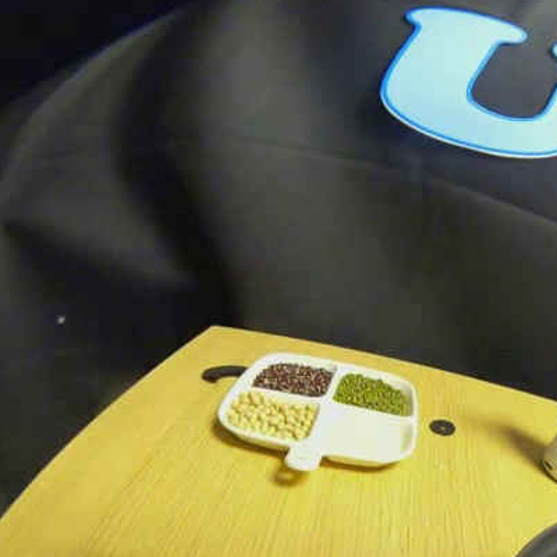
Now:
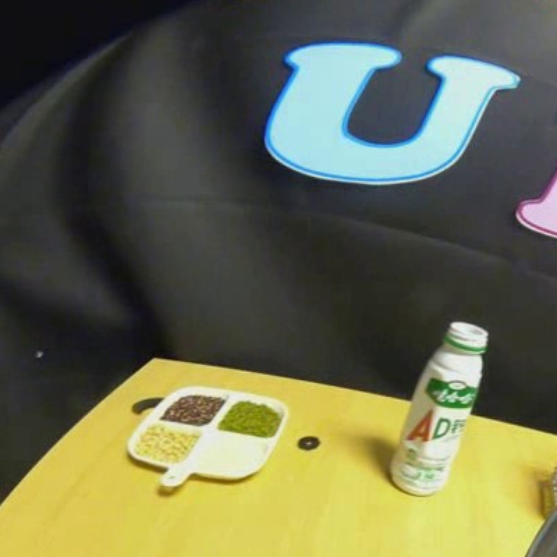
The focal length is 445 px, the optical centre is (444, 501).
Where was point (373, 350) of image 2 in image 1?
[471, 334]
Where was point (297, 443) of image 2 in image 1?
[430, 426]
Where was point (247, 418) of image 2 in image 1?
[366, 393]
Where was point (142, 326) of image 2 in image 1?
[201, 288]
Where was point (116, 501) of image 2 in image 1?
[211, 492]
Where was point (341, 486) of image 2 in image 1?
[500, 477]
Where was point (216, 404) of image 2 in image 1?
[321, 375]
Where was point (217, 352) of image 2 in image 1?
[294, 323]
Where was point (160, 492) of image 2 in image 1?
[279, 479]
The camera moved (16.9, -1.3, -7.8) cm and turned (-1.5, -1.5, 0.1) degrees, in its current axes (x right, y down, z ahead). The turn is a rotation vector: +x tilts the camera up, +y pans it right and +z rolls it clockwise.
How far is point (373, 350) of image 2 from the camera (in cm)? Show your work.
Match in image 1: (471, 334)
Lens distortion: too large to triangulate
Depth: about 65.5 cm
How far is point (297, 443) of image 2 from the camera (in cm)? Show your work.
Match in image 1: (430, 426)
Lens distortion: too large to triangulate
Depth: about 49.6 cm
